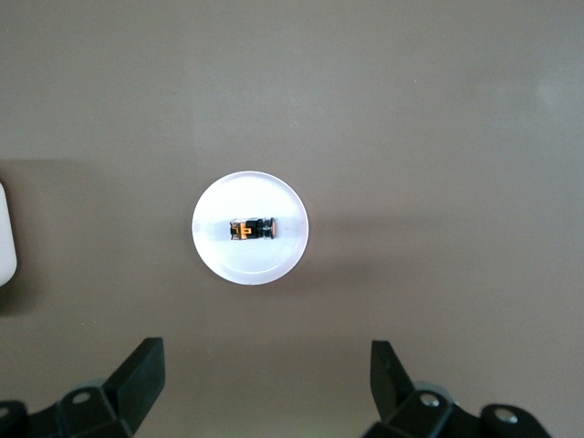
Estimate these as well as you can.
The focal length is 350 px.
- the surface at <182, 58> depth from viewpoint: 535 mm
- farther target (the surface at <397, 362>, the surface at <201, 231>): The surface at <201, 231>
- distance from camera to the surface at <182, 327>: 609 mm
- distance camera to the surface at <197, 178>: 566 mm
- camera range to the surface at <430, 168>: 569 mm
